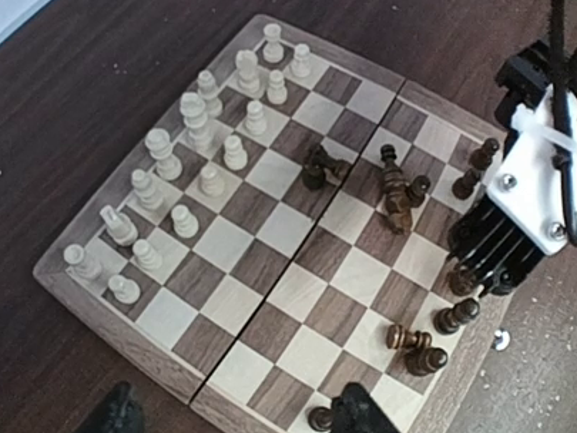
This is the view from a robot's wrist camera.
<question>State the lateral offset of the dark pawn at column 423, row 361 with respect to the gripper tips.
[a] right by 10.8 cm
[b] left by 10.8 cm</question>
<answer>a</answer>
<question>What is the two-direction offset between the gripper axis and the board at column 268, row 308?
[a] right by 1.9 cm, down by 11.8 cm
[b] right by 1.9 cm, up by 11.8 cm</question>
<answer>a</answer>
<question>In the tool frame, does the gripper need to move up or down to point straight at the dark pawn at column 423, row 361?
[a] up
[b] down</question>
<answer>b</answer>
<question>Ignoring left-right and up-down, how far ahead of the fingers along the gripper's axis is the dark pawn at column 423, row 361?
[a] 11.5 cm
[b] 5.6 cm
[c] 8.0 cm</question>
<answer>a</answer>
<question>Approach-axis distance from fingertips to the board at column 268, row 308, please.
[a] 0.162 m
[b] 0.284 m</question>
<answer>a</answer>
